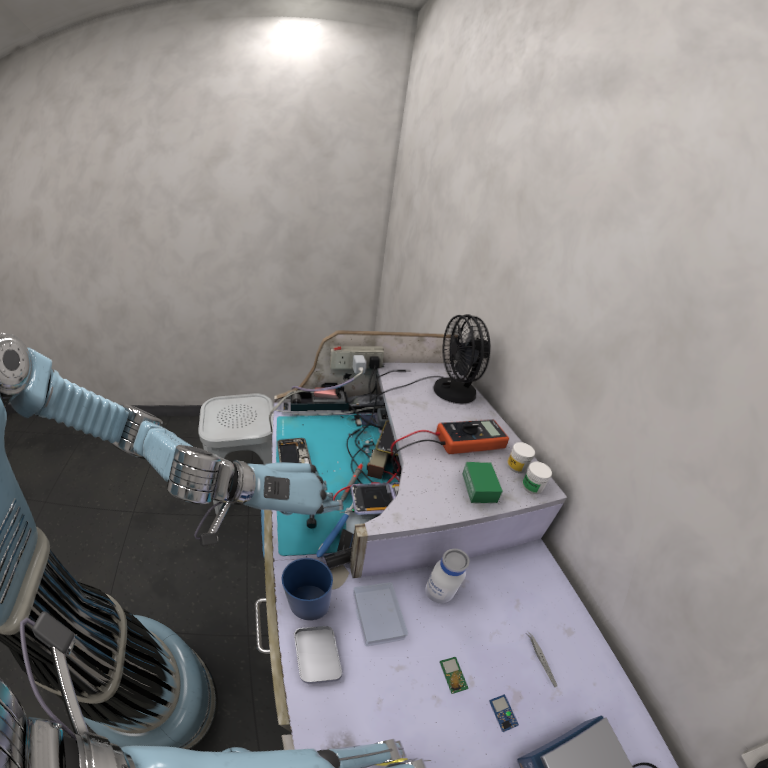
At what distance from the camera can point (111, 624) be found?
440 millimetres

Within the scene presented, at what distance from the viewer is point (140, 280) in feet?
5.107

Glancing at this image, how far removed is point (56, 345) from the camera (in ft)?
5.033

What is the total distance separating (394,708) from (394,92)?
7.417ft

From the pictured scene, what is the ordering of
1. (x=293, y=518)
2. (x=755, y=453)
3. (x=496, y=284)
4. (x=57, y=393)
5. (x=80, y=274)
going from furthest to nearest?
1. (x=80, y=274)
2. (x=496, y=284)
3. (x=293, y=518)
4. (x=57, y=393)
5. (x=755, y=453)

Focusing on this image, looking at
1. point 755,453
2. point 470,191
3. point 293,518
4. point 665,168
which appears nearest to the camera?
point 755,453

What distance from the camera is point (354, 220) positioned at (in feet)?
5.658

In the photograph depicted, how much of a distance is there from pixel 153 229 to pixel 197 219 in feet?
0.865

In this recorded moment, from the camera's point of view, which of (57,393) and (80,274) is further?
(80,274)

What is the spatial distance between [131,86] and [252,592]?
99.09 inches

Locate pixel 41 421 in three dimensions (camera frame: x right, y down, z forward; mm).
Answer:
(-2450, 268, 1618)

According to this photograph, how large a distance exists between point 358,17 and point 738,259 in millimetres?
2065

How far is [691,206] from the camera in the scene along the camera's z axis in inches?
12.25

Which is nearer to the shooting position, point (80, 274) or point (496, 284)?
point (496, 284)

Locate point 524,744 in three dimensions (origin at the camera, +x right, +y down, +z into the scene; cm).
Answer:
(19.8, 50.8, 27.0)

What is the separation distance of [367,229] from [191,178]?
100.3cm

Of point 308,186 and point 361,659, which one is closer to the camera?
point 361,659

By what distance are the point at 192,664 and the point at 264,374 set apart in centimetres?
163.9

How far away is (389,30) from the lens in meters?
1.179

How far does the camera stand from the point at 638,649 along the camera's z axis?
354mm

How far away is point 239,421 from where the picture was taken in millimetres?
1369

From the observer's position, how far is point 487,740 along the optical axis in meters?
0.283

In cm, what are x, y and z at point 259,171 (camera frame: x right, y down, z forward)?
(-63.5, -108.4, 146.8)
